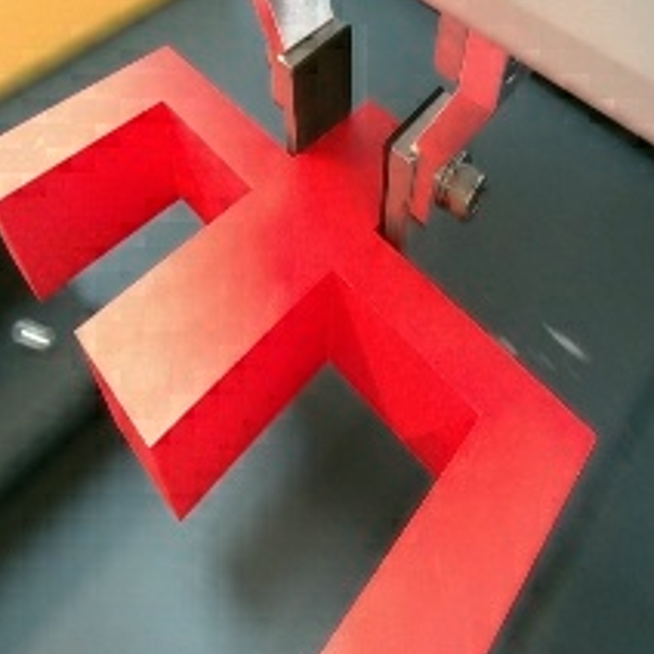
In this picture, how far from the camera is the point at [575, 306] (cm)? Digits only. 23.1
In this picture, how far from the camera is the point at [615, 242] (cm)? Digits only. 24.8
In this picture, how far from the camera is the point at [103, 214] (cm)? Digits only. 16.0
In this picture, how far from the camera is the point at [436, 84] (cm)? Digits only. 30.5
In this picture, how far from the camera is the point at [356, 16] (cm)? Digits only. 33.7
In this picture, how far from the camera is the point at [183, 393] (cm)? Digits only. 10.6
